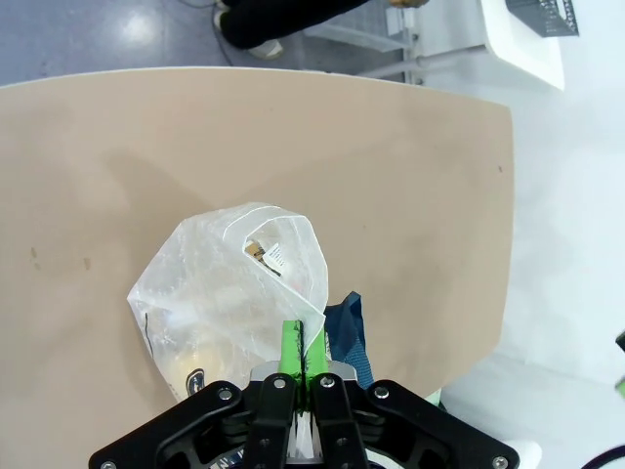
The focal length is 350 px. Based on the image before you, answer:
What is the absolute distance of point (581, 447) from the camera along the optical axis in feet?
3.255

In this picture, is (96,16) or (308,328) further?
(96,16)

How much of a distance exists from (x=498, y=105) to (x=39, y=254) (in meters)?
0.813

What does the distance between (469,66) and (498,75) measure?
0.164 m

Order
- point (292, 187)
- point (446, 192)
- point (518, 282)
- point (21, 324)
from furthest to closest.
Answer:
point (518, 282) > point (446, 192) > point (292, 187) > point (21, 324)

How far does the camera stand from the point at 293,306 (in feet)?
0.487

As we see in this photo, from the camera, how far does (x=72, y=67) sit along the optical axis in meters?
0.905

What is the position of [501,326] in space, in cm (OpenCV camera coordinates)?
(47.4, 21.9, 78.6)

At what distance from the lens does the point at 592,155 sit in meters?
0.948

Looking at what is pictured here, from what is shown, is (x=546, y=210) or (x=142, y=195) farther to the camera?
(x=546, y=210)

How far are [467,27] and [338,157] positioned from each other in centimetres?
136.5

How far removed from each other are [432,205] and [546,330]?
3.465ft

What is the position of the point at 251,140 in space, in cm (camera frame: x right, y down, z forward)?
(-6.8, -11.1, 38.2)

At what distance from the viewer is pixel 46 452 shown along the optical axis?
0.285 metres

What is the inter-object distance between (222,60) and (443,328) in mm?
1180

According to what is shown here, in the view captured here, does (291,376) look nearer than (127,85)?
Yes

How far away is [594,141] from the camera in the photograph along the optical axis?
36.58 inches

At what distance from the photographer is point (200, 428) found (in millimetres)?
89

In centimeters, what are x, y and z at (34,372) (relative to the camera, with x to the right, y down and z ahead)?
(-30.1, 14.5, 28.1)

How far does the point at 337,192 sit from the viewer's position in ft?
1.492

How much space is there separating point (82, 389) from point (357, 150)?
45.2 cm

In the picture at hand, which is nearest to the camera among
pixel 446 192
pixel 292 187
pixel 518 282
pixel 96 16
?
pixel 292 187

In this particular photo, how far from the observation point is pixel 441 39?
142.9 centimetres
